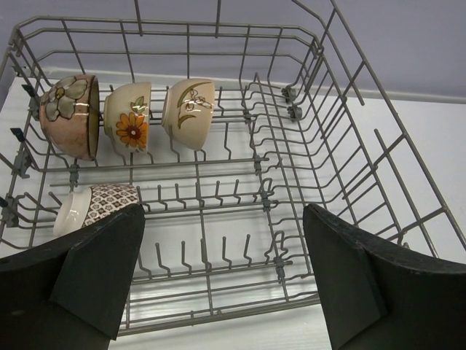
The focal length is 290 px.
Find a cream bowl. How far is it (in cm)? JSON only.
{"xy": [189, 109], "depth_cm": 41.0}
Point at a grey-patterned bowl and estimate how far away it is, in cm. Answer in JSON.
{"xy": [95, 208], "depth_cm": 31.0}
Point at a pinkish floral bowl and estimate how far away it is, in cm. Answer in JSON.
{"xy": [70, 113], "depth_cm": 37.0}
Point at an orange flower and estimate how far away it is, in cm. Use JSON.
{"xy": [129, 120], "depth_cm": 40.0}
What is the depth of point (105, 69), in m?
0.556
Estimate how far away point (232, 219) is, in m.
0.465
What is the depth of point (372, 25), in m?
0.538
